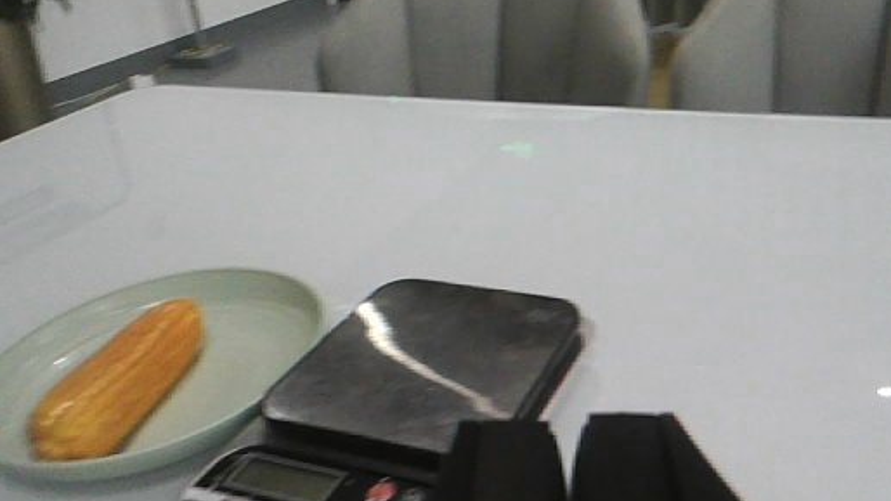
I'm trying to figure out if the plate located at (262, 319) or the corn located at (96, 406) is closer to the camera. Which?
The corn.
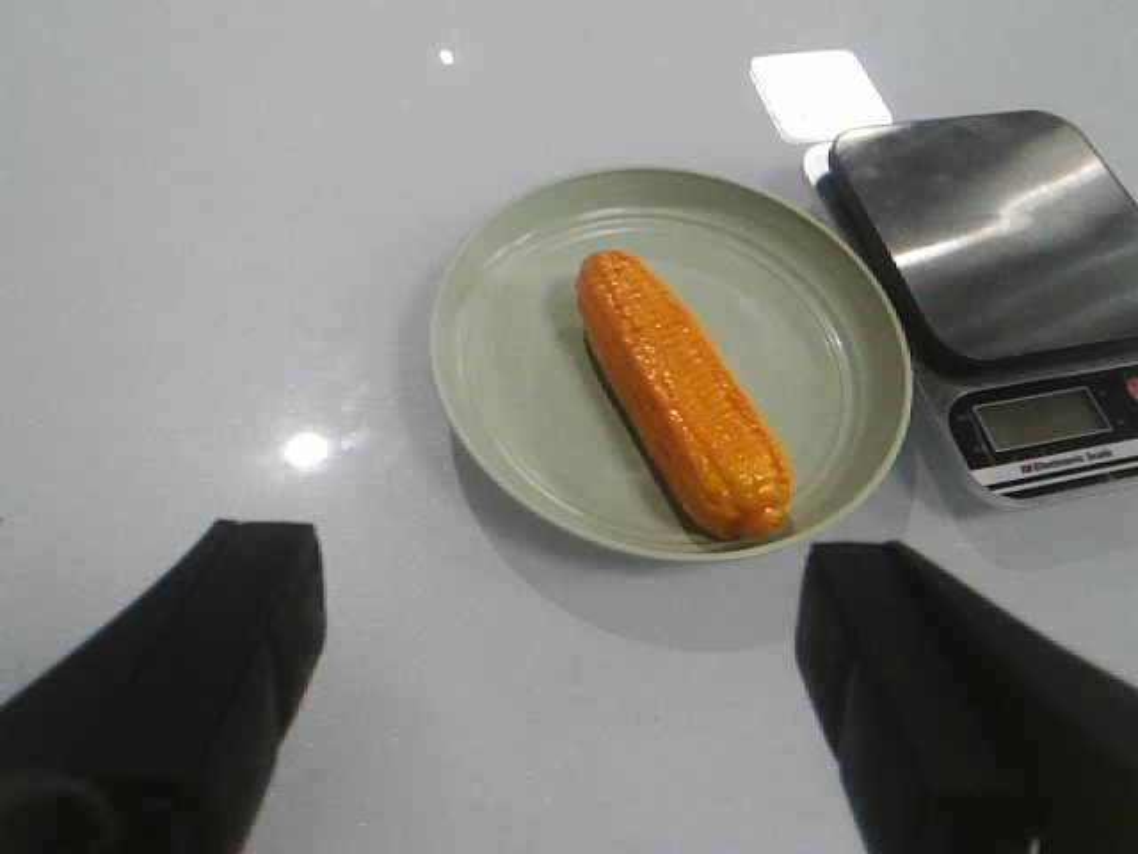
I'm trying to figure out if the corn located at (721, 461) or the scale located at (993, 223) is closer to the camera. Which?
The corn.
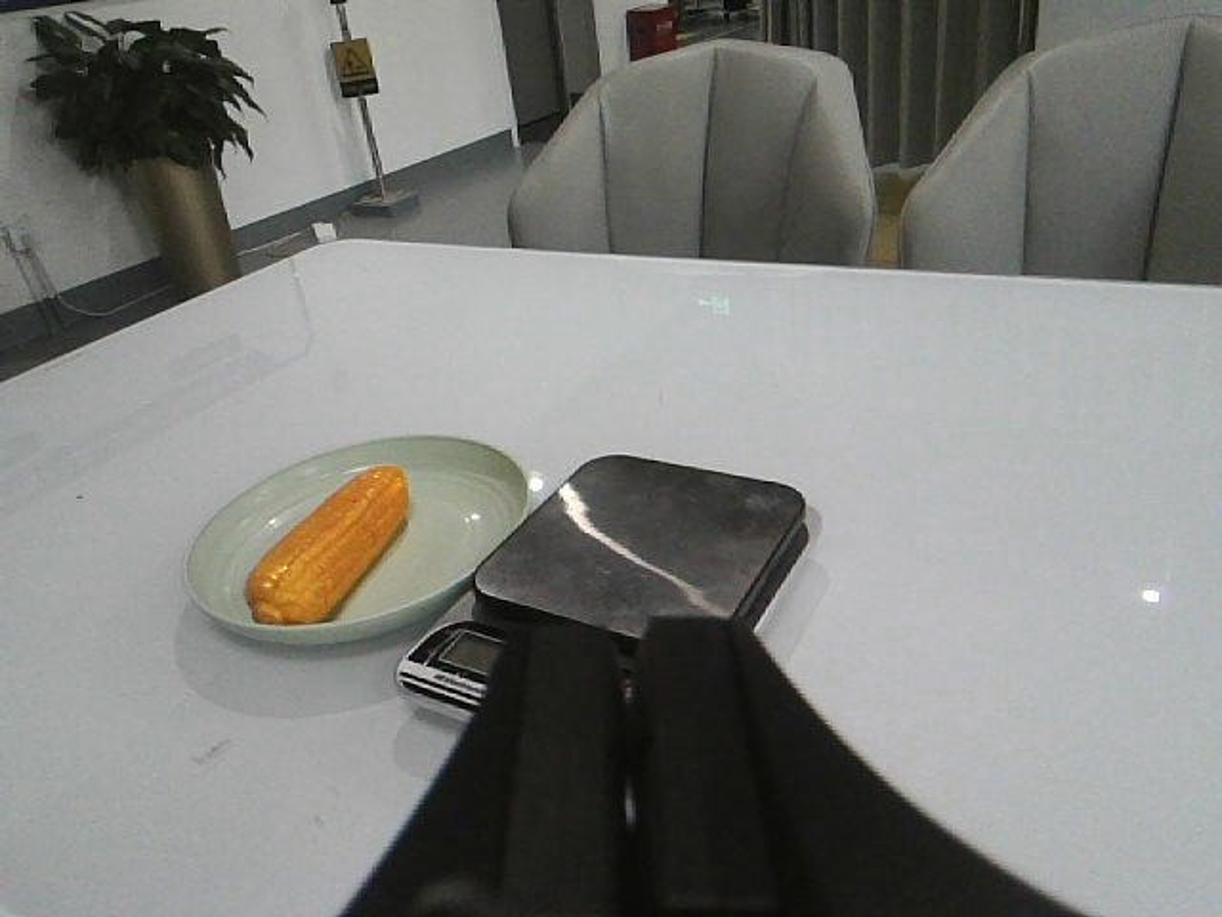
I'm trying to figure out if the plate located at (468, 488) or the corn located at (316, 564) is closer to the camera. Which?
The corn.
